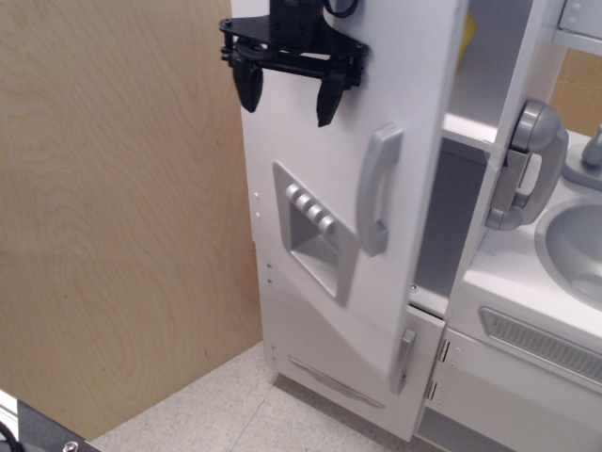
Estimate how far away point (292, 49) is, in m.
0.379
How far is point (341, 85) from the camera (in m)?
0.394
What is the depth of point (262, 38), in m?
0.384
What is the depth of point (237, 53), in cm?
39.6
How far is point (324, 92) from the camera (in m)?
0.401
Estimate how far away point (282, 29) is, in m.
0.371
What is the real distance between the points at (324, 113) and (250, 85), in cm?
5.7
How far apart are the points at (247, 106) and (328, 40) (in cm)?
8.2
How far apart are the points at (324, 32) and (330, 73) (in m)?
0.029
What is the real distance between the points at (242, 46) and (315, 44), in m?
0.052
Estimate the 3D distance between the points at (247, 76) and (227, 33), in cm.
3.2
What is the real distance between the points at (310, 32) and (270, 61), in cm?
4.4
